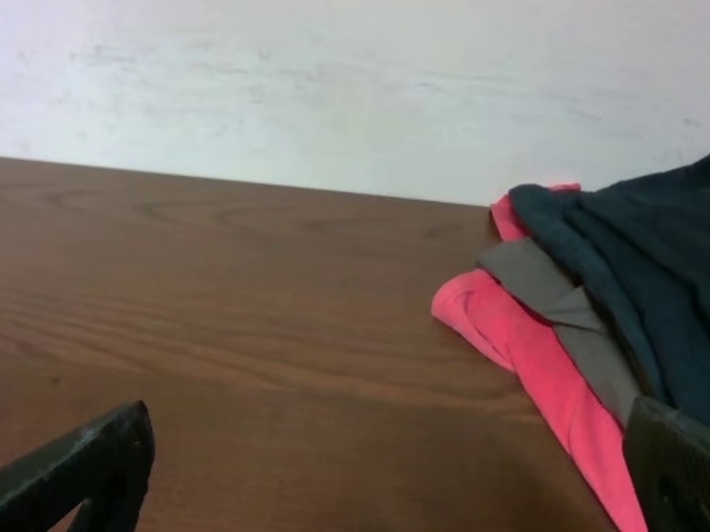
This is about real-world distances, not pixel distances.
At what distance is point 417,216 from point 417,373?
222 millimetres

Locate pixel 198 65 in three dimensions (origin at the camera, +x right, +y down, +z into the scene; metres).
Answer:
(-0.179, -0.231, 0.562)

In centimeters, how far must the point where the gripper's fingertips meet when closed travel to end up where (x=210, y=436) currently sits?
21.0

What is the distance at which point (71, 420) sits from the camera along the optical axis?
0.28 m

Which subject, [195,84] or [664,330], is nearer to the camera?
[664,330]

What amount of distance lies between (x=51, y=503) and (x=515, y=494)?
0.23m

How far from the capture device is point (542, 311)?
34.7 centimetres

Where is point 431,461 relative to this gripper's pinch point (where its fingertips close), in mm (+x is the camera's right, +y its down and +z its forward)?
(37, 74, 169)

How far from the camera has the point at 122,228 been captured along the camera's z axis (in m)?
0.46

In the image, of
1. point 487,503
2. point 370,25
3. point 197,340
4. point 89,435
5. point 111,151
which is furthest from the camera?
point 111,151

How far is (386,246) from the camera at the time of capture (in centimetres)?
45.1

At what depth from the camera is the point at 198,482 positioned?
0.826ft

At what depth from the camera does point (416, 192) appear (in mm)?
605

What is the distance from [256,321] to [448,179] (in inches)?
13.19

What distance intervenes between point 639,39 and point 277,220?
41.7 cm

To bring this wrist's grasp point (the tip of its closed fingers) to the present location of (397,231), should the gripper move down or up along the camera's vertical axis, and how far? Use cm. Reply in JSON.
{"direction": "up", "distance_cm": 6.9}

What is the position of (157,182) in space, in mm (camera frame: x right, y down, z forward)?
(-219, -93, 547)

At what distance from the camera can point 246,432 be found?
0.28 metres

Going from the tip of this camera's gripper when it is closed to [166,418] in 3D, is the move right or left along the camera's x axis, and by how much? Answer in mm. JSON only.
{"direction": "left", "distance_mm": 115}

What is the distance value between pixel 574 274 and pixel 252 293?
253mm

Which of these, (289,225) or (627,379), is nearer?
(627,379)

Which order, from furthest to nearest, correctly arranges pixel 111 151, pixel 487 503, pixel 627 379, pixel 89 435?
1. pixel 111 151
2. pixel 627 379
3. pixel 487 503
4. pixel 89 435

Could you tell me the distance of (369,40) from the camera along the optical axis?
0.53 meters

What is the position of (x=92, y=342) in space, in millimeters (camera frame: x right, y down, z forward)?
(-178, 52, 336)

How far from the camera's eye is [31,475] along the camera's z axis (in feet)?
0.23

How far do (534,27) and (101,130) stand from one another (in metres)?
0.53

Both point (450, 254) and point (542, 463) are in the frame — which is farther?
point (450, 254)
